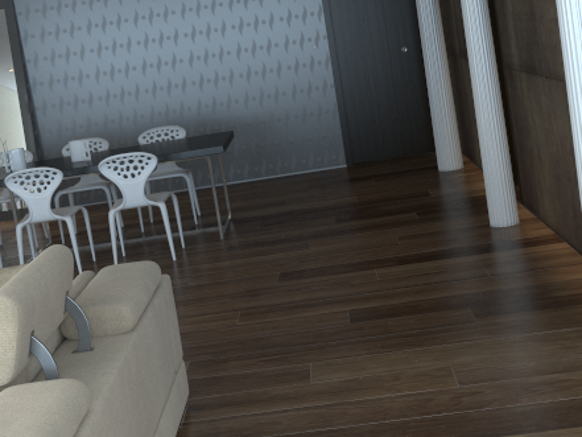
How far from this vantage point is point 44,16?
1200cm

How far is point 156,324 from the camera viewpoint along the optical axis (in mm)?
4464

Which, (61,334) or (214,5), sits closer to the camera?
(61,334)

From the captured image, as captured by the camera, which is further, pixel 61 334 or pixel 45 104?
pixel 45 104

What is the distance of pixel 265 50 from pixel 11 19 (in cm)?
268

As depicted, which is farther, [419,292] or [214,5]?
[214,5]

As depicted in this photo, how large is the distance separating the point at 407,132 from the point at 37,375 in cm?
888

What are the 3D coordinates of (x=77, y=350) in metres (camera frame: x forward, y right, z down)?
(3.89, -0.71, 0.44)

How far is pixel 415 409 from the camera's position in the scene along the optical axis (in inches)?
183

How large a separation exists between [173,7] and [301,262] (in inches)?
199

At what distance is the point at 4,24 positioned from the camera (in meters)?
12.0

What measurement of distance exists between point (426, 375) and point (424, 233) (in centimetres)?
314

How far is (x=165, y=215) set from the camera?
27.7 ft

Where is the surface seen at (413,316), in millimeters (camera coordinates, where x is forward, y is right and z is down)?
(6011, 613, 490)

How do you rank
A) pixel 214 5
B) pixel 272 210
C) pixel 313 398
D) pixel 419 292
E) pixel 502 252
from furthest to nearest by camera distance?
pixel 214 5, pixel 272 210, pixel 502 252, pixel 419 292, pixel 313 398

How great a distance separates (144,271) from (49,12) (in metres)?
8.02

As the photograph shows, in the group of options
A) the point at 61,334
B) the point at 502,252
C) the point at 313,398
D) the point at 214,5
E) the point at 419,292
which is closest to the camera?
the point at 61,334

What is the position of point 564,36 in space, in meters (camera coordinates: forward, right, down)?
(4.85, 1.11, -0.74)

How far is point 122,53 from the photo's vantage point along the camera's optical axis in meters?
12.0

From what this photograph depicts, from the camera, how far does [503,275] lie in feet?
21.6

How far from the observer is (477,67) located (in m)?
7.76

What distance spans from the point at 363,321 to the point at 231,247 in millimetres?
2733

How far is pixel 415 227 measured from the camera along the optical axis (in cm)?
834
